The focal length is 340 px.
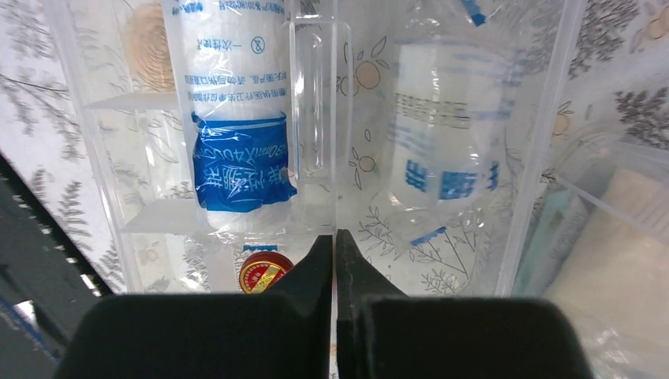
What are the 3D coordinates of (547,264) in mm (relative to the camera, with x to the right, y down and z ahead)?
(117, 39, 188)

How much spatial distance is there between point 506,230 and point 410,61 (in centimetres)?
10.2

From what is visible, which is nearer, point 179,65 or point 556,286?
point 179,65

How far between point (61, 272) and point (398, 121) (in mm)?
222

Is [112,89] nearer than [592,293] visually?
No

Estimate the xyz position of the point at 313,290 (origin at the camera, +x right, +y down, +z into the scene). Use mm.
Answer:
(-6, 23, 80)

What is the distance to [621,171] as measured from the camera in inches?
6.59

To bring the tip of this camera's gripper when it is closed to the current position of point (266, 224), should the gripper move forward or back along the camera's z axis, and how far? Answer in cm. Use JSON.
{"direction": "back", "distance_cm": 2.9}

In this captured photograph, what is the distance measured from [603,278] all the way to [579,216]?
0.04 meters

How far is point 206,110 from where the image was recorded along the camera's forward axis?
10.4 cm

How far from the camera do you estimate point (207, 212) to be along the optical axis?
0.12 m

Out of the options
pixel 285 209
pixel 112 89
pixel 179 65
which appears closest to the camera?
pixel 179 65

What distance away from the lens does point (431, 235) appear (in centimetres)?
18.7

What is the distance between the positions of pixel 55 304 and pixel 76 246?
4.9 centimetres

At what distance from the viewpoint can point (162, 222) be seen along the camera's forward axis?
185 millimetres

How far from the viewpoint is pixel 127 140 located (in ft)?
0.59

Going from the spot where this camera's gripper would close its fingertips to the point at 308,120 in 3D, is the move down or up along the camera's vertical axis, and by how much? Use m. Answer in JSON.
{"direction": "up", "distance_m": 0.054}

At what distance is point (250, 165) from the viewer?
0.11 meters

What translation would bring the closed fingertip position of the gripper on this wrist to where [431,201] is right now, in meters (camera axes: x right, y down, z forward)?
(0.050, -0.014, 0.031)

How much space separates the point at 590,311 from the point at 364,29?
0.15m

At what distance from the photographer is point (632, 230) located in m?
0.14

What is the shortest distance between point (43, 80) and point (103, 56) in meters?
0.04

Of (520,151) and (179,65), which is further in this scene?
(520,151)

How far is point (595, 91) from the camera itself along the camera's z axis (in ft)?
0.52

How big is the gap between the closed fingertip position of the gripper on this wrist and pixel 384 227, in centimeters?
4.6

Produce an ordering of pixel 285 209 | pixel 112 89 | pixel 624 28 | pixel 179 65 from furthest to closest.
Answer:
pixel 112 89 → pixel 624 28 → pixel 285 209 → pixel 179 65

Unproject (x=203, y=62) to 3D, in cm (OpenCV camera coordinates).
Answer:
(-3.9, -3.9, 10.0)
